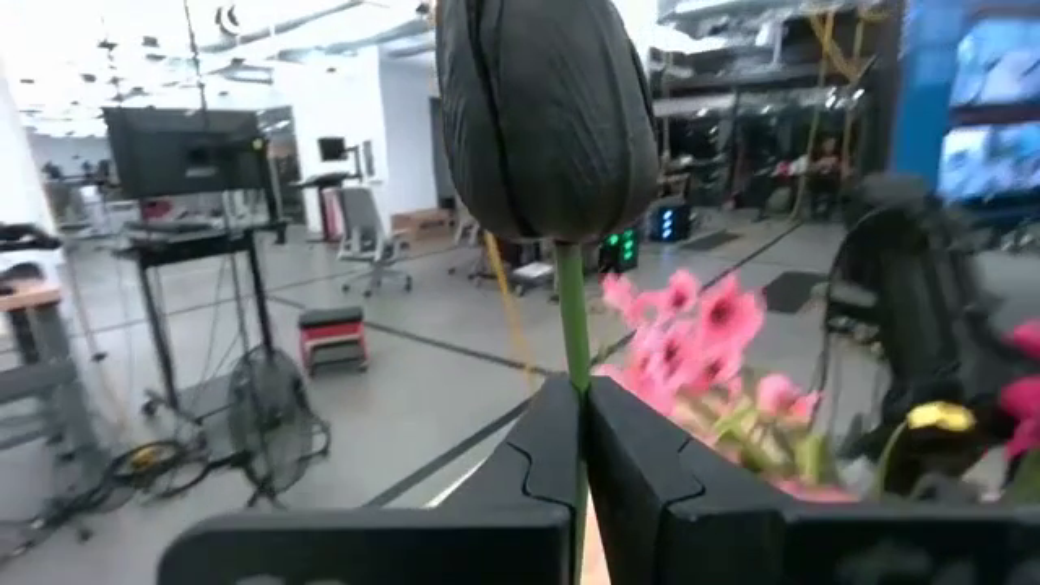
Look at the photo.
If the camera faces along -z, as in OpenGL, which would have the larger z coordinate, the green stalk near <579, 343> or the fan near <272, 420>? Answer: the green stalk
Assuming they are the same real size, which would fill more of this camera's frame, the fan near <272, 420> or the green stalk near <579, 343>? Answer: the green stalk
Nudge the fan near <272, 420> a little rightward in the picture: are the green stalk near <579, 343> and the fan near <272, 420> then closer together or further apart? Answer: closer together
